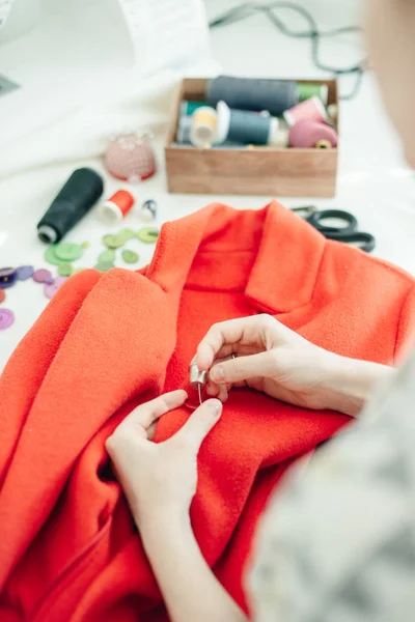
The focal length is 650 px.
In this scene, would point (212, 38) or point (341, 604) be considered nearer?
point (341, 604)

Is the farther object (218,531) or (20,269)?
(20,269)

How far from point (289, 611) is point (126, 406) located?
14.9 inches

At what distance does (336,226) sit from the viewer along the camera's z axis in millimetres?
1023

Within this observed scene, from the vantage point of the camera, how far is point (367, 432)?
332 mm

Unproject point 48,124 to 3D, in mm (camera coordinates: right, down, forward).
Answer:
(-275, -322, 1125)

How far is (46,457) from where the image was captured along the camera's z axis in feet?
1.97

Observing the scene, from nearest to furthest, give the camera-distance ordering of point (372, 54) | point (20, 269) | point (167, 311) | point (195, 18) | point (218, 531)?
point (372, 54) → point (218, 531) → point (167, 311) → point (20, 269) → point (195, 18)

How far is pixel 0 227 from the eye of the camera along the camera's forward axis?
1.03 m

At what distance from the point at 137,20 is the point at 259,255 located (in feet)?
1.87

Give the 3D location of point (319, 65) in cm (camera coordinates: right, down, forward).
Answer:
(23, -50, 133)

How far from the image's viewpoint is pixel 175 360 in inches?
30.1

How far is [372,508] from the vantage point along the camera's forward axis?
314mm

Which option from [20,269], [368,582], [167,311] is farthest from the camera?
[20,269]

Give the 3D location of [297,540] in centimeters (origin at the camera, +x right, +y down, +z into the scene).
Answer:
(5, 12, 34)

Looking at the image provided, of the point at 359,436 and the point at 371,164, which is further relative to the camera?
the point at 371,164

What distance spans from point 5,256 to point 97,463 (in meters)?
0.48

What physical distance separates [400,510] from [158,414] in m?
0.38

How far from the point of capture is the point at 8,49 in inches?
47.4

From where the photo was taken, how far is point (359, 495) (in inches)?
12.6

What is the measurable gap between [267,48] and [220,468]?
3.42 feet

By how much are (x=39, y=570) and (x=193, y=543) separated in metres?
0.15

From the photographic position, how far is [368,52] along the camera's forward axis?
1.35 feet
